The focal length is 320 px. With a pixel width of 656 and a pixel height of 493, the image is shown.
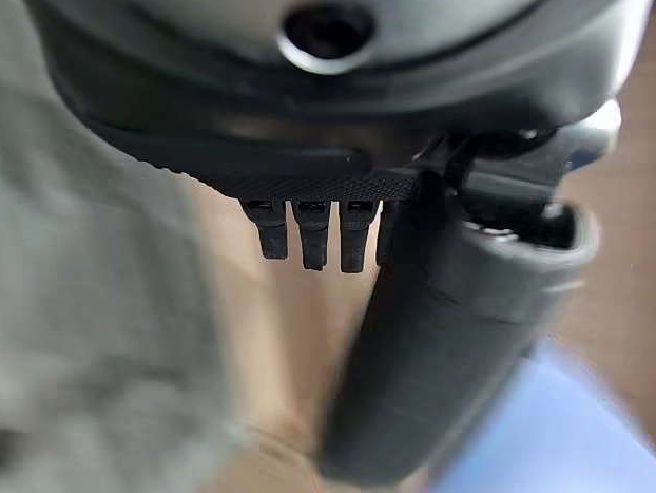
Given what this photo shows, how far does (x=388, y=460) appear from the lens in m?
0.077

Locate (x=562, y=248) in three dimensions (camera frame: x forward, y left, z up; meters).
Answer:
(0.052, -0.039, 0.000)

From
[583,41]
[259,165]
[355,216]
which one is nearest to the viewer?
[583,41]

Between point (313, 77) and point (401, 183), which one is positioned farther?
point (401, 183)

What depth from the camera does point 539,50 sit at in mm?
38

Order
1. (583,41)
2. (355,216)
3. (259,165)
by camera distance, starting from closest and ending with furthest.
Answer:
(583,41), (259,165), (355,216)

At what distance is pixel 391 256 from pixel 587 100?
1.52 inches

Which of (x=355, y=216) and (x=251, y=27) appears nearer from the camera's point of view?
(x=251, y=27)

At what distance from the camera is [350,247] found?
155mm

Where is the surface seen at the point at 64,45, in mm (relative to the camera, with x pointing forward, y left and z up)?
(44, 35, 27)

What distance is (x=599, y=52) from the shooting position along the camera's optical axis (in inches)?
1.53

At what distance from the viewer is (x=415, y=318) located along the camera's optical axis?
2.32 inches

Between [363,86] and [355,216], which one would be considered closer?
[363,86]

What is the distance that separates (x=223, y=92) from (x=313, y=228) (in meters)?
0.103

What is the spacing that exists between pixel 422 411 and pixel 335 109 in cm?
6.2

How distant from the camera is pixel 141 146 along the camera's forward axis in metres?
0.057

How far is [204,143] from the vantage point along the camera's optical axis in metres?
0.055

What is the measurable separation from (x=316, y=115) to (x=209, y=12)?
0.017 meters

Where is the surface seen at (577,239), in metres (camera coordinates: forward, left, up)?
(0.052, -0.042, 0.001)

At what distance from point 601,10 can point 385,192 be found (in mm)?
51

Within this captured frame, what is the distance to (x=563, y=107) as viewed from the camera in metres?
0.045

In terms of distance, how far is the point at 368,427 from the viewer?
75mm

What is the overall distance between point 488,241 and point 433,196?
0.51 inches
